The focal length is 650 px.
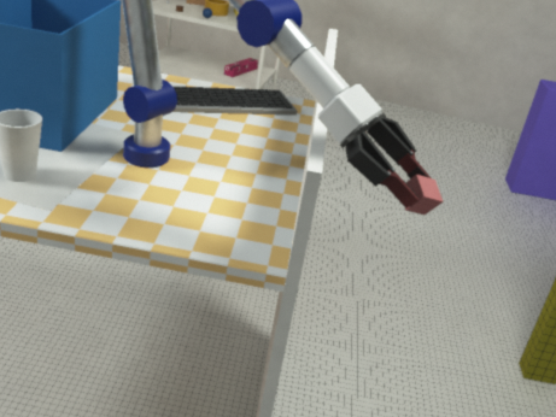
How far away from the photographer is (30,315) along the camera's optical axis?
76.64 inches

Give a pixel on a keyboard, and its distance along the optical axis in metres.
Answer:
[232, 101], 1.481 metres

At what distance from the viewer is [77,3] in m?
1.339

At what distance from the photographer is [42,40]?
1.078 metres

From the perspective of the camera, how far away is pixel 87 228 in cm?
98.1

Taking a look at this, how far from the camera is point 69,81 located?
114.5 cm

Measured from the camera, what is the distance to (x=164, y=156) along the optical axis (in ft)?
3.877

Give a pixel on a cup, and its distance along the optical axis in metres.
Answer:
(18, 142), 1.021 metres

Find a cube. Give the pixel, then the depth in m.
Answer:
[425, 194], 0.879 m

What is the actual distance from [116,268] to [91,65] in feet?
3.616

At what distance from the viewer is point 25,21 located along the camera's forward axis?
4.412 ft

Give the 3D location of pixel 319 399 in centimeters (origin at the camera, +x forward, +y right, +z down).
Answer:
(184.3, 11.4, 53.3)

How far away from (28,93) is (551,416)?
5.508 ft

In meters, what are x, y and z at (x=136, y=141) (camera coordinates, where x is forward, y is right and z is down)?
(1.172, -0.257, -0.122)

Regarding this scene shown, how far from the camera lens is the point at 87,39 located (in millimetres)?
1189
